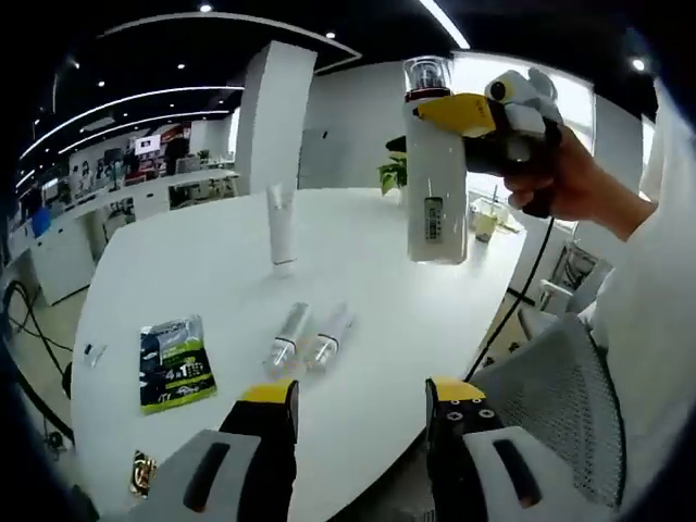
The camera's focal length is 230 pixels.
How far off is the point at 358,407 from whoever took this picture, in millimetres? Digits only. 219
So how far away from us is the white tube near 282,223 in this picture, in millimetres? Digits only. 377
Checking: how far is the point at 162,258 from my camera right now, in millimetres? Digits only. 411
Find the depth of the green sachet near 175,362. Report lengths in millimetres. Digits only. 209
